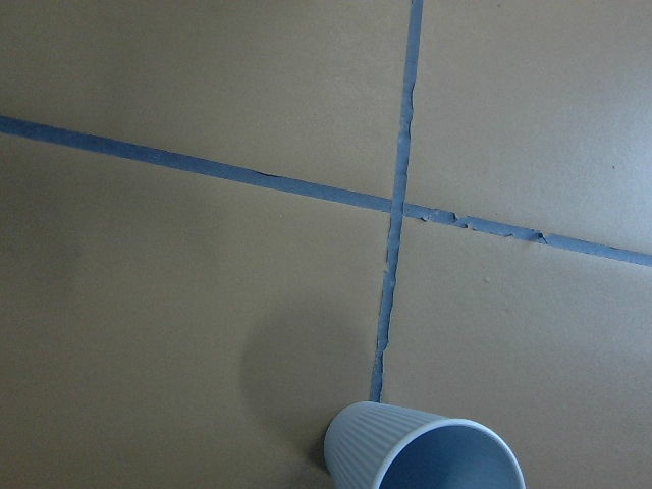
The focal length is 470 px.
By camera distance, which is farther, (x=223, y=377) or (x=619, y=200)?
(x=619, y=200)

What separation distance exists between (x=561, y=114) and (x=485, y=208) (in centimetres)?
11.4

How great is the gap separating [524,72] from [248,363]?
314mm

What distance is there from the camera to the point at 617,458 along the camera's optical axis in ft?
1.25

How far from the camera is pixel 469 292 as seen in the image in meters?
0.35

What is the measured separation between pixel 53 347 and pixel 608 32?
1.639ft

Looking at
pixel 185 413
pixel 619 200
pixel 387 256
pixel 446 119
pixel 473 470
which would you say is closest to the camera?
pixel 473 470

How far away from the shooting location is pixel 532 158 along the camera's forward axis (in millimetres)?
381

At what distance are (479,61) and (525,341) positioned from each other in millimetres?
222

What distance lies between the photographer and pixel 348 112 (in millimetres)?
336

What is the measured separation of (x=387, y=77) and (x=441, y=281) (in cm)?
15.4

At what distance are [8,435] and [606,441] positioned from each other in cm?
42.0

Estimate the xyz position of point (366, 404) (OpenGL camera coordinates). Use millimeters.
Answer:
(26, -102, -307)

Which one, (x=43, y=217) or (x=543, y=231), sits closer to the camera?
(x=43, y=217)

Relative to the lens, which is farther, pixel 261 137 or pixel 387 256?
pixel 387 256

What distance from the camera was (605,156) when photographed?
0.41m

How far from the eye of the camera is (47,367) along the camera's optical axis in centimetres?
26.5

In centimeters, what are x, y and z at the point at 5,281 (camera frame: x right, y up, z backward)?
(-17.9, -1.9, -26.3)

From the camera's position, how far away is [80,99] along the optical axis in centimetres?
28.3

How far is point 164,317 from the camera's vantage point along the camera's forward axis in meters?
0.29

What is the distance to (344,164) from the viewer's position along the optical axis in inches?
13.03

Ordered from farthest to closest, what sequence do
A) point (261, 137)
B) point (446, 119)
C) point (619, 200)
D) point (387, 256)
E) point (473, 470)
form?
1. point (619, 200)
2. point (446, 119)
3. point (387, 256)
4. point (261, 137)
5. point (473, 470)

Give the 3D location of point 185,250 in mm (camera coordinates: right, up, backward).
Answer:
(-87, -2, -294)
